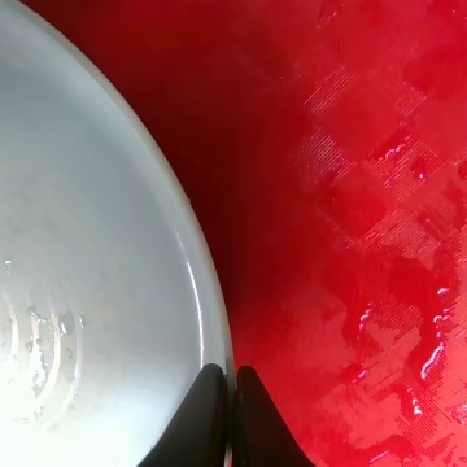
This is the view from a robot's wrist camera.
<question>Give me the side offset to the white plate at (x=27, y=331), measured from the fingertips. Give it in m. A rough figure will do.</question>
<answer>Left: 0.06 meters</answer>
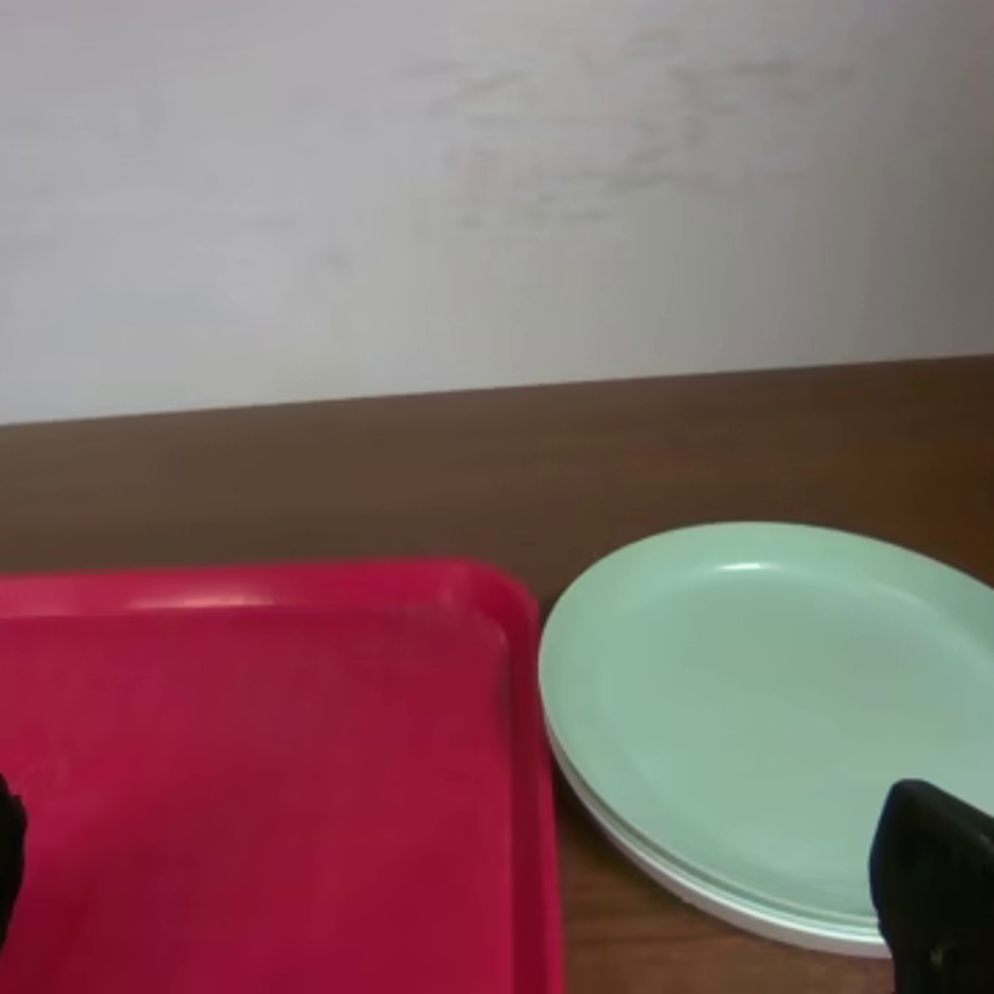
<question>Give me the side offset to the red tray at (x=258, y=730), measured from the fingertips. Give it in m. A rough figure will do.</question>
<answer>Left: 0.07 meters</answer>
